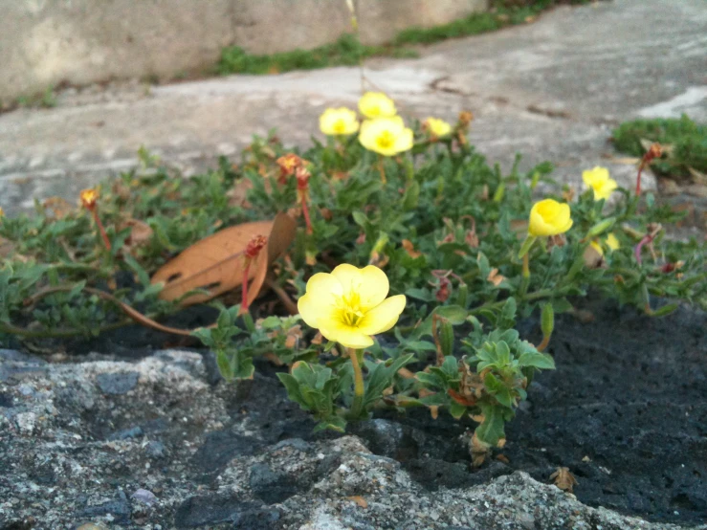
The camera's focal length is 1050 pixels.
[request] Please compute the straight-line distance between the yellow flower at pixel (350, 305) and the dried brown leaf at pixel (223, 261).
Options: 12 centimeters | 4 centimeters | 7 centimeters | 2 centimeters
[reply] 12 centimeters
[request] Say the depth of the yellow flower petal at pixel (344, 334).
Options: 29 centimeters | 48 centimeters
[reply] 29 centimeters
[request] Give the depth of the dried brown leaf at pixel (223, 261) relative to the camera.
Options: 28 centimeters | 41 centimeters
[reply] 41 centimeters
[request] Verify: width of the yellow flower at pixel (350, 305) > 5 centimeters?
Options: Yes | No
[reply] No
